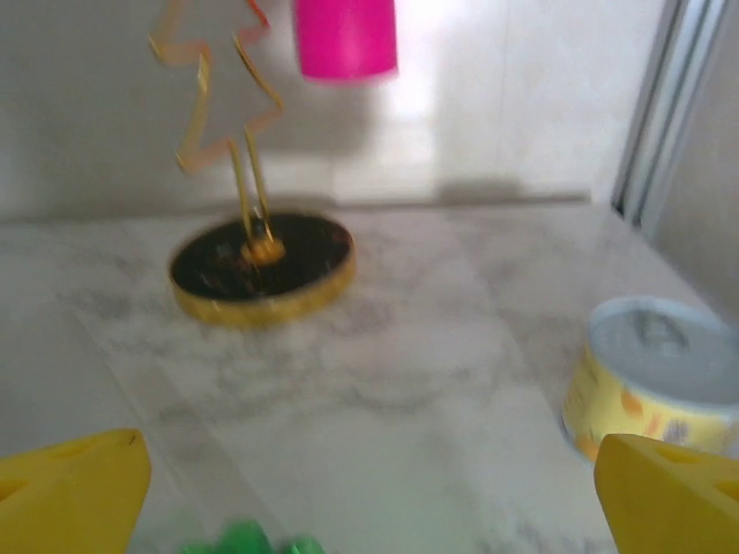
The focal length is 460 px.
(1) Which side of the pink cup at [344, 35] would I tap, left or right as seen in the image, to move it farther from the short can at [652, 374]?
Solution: Right
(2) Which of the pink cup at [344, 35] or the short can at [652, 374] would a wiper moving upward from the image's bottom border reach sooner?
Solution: The short can
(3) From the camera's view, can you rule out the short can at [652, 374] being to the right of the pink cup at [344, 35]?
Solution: No
